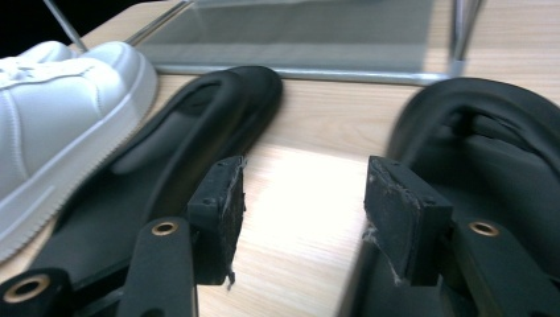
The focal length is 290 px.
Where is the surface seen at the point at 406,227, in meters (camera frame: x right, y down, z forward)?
(0.033, 0.018, 0.074)

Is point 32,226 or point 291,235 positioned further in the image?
point 32,226

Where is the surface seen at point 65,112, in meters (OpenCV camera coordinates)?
(-0.187, -0.039, 0.248)

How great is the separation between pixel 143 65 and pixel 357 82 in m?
0.247

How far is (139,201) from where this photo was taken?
214 mm

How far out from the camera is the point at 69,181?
253 millimetres

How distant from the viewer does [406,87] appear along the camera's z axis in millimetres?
262

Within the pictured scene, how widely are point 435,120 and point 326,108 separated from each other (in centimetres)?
11.7

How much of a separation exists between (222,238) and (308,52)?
11.84 inches

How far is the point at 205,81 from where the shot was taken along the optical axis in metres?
0.245

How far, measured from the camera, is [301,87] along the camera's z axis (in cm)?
29.5

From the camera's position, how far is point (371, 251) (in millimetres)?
158

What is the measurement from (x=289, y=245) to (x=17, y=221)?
210 mm

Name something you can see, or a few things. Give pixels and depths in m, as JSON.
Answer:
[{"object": "sneaker", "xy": [60, 112], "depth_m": 0.244}]

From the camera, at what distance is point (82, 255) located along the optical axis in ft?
0.635

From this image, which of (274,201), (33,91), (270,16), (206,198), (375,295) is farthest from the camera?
(270,16)

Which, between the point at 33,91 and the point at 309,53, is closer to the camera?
the point at 33,91

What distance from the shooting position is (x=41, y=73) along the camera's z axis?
0.251 m
